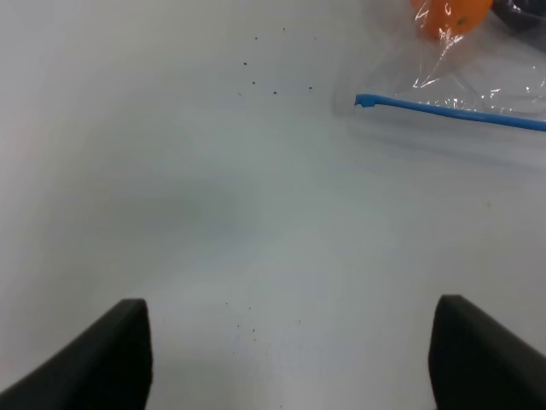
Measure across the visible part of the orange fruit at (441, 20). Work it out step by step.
Physical size ~ 6.6 cm
Edge pixels: (415, 20), (482, 20)
Size in pixels = 482 - 415 = 67 px
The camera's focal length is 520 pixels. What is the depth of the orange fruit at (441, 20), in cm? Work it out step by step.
Distance = focal length * physical size / size in pixels = 520 * 6.6 / 67 = 51.2 cm
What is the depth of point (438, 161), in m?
0.445
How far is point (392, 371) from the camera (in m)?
0.353
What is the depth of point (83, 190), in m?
0.432
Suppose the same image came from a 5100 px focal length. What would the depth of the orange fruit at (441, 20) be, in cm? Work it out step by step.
Distance = focal length * physical size / size in pixels = 5100 * 6.6 / 67 = 502.4 cm
